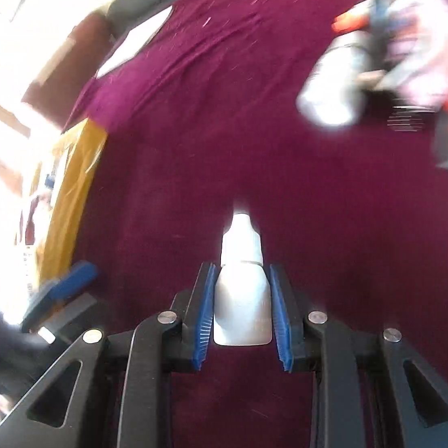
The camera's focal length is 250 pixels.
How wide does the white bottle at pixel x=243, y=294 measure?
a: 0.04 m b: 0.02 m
b
